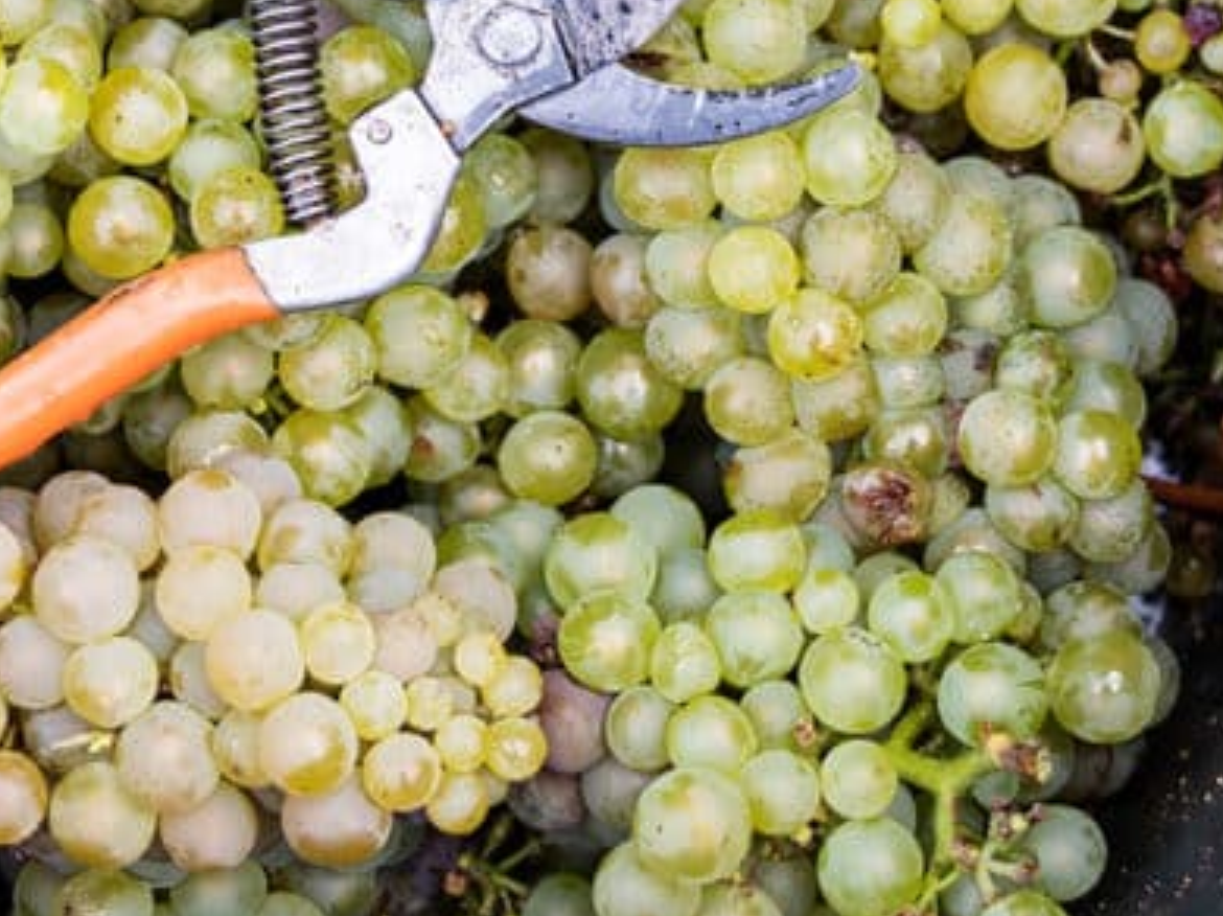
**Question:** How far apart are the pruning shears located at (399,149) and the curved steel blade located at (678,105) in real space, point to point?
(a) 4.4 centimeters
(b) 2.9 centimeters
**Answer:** (a) 4.4 centimeters

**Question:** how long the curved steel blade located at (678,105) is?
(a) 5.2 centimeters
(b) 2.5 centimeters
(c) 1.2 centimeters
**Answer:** (a) 5.2 centimeters

